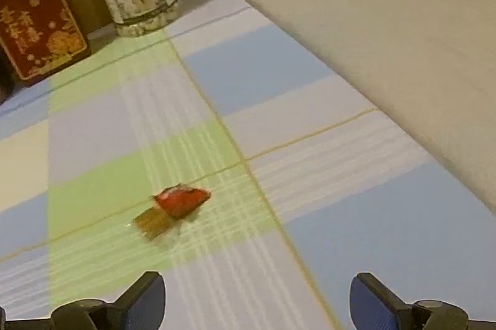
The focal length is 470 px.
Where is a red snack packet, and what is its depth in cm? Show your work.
Pixel: (179, 201)
Edge pixels: (163, 210), (198, 188)
Size in the image = sqrt((198 - 163)^2 + (210 - 188)^2) = 41 px
Real size: about 3.1 cm
Distance = focal length * real size / size in the image = 470 * 3.1 / 41 = 35.5 cm
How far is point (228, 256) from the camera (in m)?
0.301
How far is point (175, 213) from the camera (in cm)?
32.9
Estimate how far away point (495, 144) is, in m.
0.247
